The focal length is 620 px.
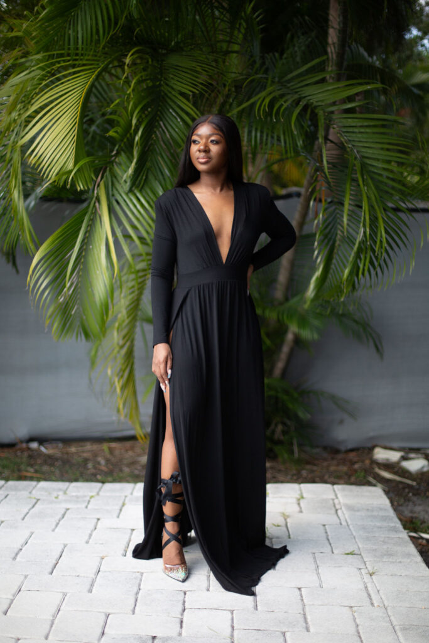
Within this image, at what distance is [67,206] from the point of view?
4.36 m

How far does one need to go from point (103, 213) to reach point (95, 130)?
1.16 meters

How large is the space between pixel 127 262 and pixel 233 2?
158 cm

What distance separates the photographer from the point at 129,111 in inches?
113

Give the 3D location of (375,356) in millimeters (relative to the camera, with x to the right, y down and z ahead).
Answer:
(1186, 261, 4520)

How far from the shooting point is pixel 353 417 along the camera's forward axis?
4547mm

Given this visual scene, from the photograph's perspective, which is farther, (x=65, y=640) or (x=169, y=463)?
(x=169, y=463)

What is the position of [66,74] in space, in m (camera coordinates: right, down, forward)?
(-0.77, -1.29, 3.21)

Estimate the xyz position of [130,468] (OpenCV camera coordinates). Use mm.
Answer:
(-567, 1000, 4176)

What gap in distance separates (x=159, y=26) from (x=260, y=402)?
1.92 m

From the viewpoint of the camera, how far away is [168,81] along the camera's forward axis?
2.99 m

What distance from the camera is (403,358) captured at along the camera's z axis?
451cm

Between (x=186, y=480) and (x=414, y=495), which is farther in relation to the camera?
(x=414, y=495)

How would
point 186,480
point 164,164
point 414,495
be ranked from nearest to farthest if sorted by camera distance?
point 186,480 → point 164,164 → point 414,495

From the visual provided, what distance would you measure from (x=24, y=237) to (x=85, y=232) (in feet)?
1.33

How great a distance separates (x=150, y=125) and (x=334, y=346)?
88.8 inches

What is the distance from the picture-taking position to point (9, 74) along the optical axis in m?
3.29

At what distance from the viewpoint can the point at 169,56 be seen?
10.0 feet

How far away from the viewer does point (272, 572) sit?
2.64 metres

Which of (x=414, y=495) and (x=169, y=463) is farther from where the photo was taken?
(x=414, y=495)

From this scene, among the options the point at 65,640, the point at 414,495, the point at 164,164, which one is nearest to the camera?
the point at 65,640

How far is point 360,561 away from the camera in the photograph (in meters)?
2.77

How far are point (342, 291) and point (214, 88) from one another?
1.32 m
